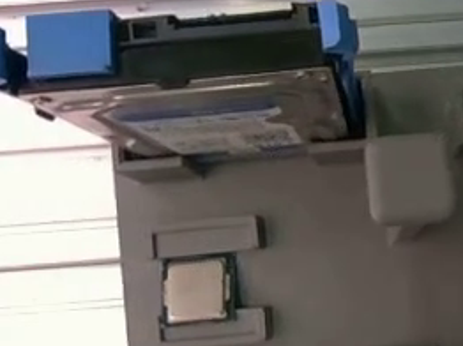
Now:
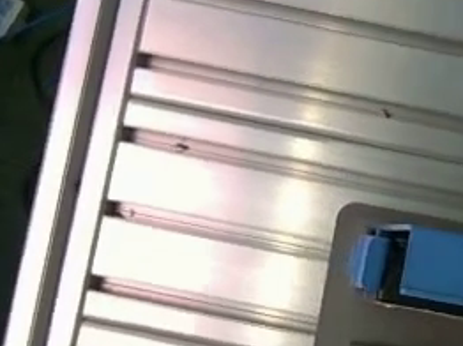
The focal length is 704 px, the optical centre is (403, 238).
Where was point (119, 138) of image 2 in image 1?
out of view
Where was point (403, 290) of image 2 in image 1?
[31, 73]
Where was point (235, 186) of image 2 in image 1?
[10, 114]
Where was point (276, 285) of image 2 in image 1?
[72, 195]
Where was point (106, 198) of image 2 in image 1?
out of view
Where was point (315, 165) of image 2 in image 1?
hidden
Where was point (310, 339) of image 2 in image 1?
[117, 237]
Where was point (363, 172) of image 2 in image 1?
hidden
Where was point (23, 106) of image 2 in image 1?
out of view
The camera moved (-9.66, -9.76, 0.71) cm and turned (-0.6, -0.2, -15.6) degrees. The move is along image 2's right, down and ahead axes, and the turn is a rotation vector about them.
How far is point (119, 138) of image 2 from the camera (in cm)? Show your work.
In image 1: out of view, so can't triangulate
Depth by eye ~ 36.9 cm
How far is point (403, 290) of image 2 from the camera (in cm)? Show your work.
In image 1: (31, 73)
Lens distortion: too large to triangulate
Depth by eye ~ 20.7 cm
